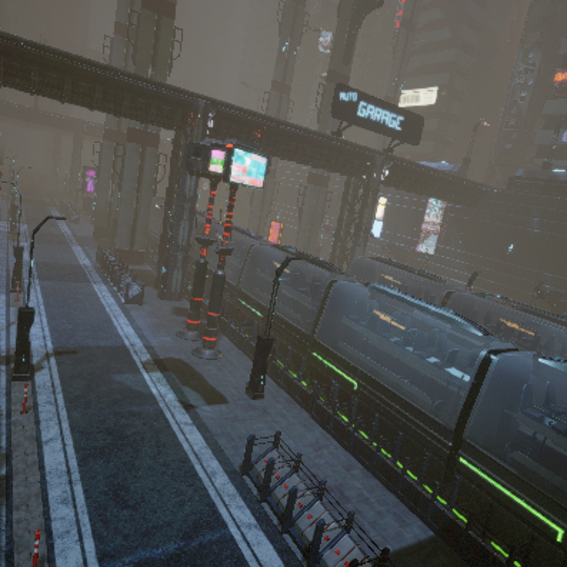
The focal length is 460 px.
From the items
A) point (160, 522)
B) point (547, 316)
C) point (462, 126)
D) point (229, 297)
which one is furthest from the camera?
point (462, 126)

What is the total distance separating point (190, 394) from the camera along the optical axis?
17.4m

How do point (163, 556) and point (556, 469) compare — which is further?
point (556, 469)

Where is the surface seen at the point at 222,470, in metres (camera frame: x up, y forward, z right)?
(-5.33, 13.17, -1.68)

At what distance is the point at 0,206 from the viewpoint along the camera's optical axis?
5497 centimetres

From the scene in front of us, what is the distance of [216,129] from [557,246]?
27075 millimetres

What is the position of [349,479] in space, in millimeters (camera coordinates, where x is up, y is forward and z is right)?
(-5941, 13584, 2037)

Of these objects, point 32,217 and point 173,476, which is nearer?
point 173,476

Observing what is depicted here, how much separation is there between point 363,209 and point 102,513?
27.9 meters

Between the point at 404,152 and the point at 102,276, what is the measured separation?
49307mm

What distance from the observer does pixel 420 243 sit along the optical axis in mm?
46664

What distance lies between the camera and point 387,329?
678 inches

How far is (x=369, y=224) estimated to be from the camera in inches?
1382

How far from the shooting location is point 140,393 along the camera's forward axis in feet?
55.7

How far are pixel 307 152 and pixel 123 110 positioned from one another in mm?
11287

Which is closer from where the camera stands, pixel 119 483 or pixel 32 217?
pixel 119 483

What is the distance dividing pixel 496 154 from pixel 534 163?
653 cm

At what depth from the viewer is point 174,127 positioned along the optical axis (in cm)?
2699

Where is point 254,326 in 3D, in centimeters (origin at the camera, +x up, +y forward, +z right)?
(-220, 2356, -134)

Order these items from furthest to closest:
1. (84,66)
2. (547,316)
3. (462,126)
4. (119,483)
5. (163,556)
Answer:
(462,126) > (84,66) > (547,316) > (119,483) > (163,556)

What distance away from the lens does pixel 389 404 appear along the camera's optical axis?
1556cm

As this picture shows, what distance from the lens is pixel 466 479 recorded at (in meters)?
12.6

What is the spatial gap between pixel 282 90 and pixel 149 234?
69.5ft
